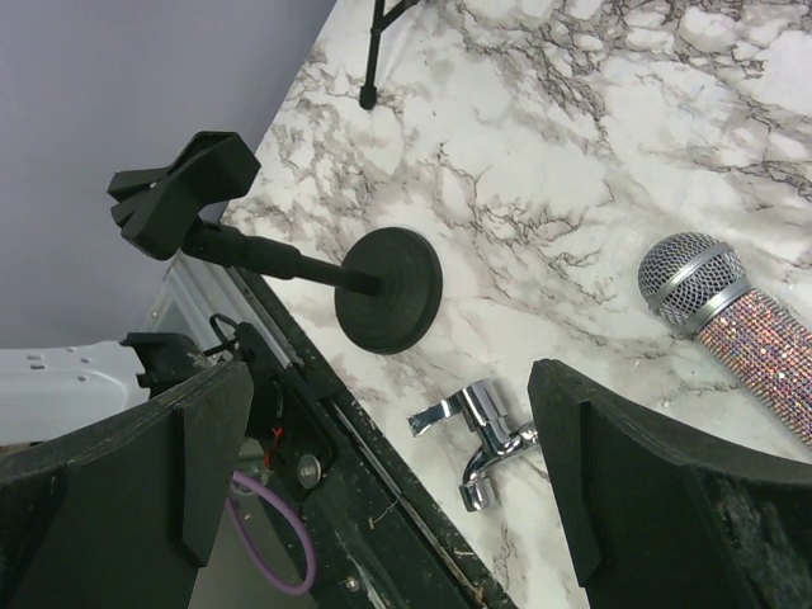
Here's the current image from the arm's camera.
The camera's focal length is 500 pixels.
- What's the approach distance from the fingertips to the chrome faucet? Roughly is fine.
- around 82 millimetres
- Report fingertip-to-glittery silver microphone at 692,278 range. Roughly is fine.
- around 183 millimetres
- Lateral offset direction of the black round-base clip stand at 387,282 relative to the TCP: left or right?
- left
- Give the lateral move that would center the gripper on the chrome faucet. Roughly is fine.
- right 57 millimetres
